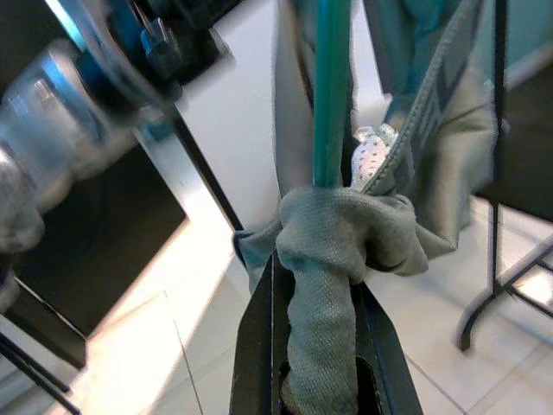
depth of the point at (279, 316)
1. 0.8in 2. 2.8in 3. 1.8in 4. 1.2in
2.

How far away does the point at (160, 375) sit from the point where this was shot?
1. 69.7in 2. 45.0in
2.

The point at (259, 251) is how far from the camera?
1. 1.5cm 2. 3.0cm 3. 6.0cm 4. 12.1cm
4.

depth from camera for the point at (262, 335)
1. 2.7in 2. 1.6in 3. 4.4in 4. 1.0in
1.

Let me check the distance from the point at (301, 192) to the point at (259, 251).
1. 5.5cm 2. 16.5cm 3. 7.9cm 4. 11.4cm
1.

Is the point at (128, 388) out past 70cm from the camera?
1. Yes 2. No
1.

